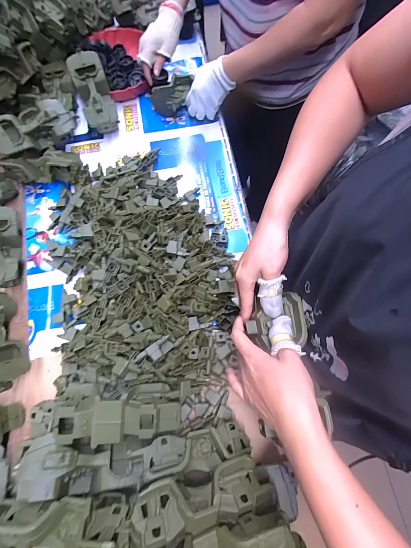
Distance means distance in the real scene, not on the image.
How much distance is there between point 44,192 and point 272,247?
1.977 feet

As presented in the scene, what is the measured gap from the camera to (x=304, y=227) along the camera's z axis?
0.283 metres

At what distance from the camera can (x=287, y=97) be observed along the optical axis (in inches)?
23.89

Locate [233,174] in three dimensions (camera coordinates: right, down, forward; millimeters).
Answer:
(70, -246, 598)

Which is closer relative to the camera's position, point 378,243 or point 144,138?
point 378,243

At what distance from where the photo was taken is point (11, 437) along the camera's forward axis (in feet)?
1.432

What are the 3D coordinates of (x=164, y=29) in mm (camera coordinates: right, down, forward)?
(-97, -573, 572)

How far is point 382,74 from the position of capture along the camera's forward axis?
237mm

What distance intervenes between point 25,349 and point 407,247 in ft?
1.985

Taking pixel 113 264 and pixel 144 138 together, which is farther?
pixel 144 138

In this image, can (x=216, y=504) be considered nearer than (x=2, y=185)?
Yes

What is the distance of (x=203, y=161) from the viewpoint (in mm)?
614

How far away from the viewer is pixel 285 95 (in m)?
0.604

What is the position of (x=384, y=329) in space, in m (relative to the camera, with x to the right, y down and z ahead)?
(0.120, 0.037, 0.163)

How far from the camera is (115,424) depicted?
0.368 m

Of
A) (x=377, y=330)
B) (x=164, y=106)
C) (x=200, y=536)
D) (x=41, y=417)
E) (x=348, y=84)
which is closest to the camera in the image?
(x=377, y=330)

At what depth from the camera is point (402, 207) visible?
0.156 meters

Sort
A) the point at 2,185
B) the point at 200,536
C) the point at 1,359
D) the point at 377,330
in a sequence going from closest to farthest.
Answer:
the point at 377,330, the point at 200,536, the point at 1,359, the point at 2,185

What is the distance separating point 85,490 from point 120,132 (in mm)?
761

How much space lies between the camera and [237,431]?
0.404 meters

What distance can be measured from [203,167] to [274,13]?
296 mm

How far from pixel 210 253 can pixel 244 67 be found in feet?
1.366

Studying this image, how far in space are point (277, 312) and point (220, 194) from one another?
390 millimetres
